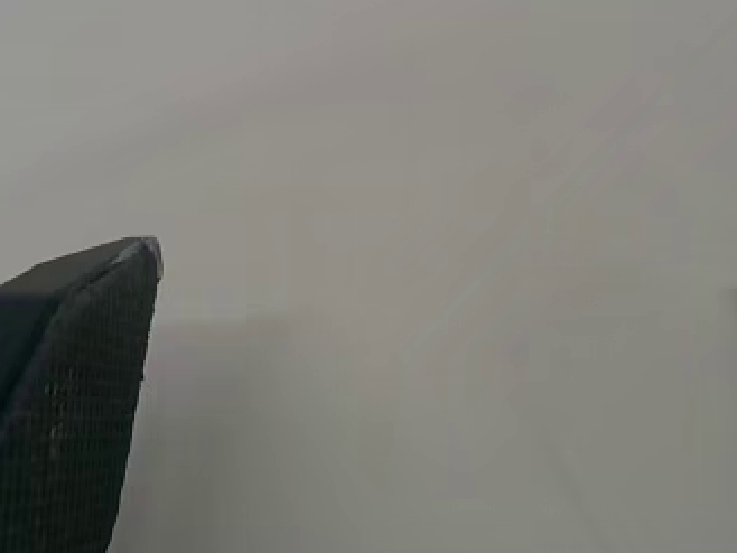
> quick check: point (30, 426) or point (290, 379) closer to cam?
Options: point (30, 426) | point (290, 379)
point (30, 426)
> quick check: point (646, 455) or point (75, 401) closer to cam?
Options: point (75, 401) | point (646, 455)
point (75, 401)
> quick check: point (108, 354) or point (516, 319) closer to cam?
Options: point (516, 319) | point (108, 354)
point (108, 354)
